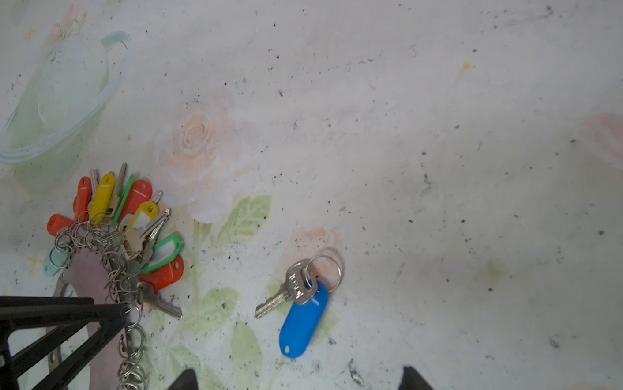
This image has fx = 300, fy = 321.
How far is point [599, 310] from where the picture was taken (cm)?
14
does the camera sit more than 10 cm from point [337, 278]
Yes.
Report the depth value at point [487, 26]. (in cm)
19
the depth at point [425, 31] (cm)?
20
